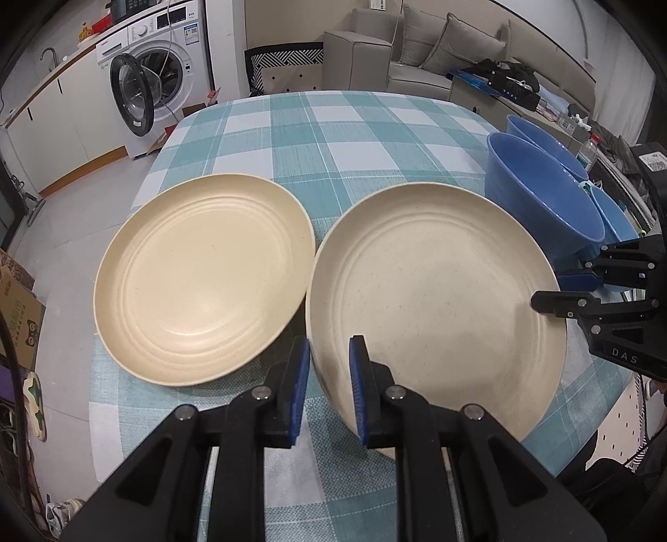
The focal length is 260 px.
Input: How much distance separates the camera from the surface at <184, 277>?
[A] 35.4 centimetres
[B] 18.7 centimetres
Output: [B] 18.7 centimetres
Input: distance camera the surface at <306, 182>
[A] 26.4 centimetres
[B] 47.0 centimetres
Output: [A] 26.4 centimetres
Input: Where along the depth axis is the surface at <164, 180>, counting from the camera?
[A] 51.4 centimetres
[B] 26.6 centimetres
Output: [B] 26.6 centimetres
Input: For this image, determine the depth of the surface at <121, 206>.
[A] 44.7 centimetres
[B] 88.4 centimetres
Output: [B] 88.4 centimetres
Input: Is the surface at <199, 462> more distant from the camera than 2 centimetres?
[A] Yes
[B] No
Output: [A] Yes
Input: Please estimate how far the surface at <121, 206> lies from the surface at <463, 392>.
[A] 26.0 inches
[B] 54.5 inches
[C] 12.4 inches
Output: [B] 54.5 inches
